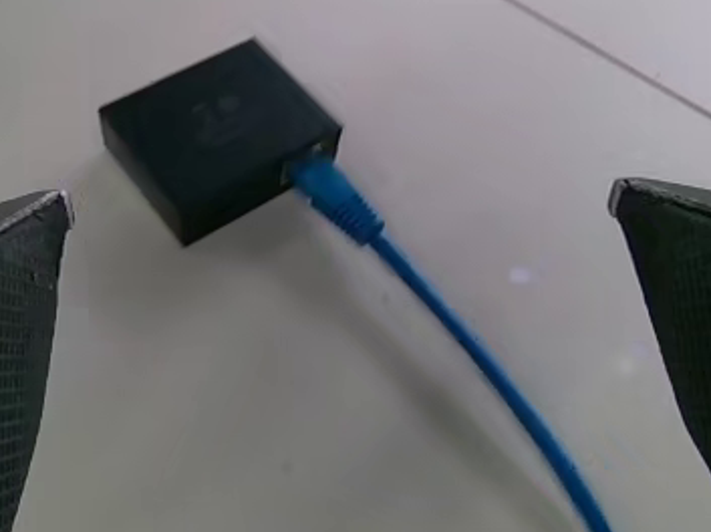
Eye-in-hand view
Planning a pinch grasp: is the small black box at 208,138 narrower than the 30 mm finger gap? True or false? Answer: False.
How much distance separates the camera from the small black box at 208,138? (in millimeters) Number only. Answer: 212
